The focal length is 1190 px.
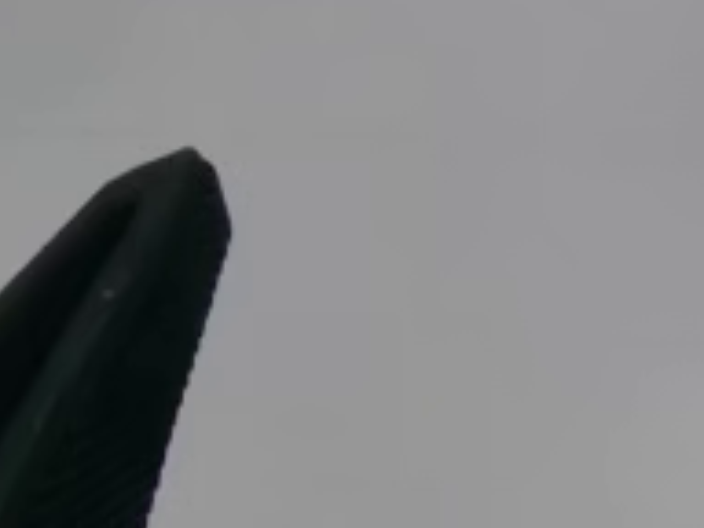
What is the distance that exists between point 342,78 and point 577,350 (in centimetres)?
13.0

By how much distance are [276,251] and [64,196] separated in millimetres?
63

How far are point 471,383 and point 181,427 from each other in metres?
0.067

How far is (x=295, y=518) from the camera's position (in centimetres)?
26.3

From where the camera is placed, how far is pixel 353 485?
0.269 metres

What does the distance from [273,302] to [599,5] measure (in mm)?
170

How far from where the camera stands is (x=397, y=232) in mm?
326

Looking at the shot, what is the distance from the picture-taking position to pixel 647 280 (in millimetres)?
308

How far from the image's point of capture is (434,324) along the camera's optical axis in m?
0.302

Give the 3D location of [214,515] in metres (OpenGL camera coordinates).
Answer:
(-0.028, -0.054, -0.266)

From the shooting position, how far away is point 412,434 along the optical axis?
0.277m

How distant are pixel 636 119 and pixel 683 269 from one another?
67mm

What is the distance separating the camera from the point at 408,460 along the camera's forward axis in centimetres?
27.2

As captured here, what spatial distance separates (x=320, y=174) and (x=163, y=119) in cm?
5.3

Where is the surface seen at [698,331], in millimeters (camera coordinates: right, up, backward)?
(88, -17, -294)

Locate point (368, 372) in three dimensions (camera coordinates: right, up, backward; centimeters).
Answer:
(0.5, -2.6, -29.1)

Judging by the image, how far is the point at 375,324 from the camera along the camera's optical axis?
0.302 meters

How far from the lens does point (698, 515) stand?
0.837ft
